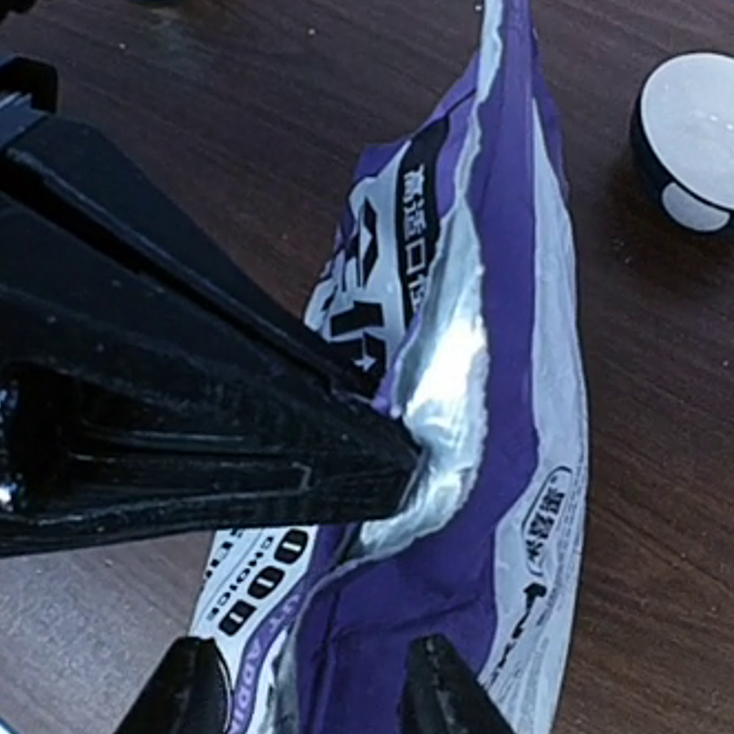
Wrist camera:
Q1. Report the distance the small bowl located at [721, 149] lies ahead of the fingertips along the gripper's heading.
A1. 35.6 centimeters

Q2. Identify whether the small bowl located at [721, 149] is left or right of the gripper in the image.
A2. right

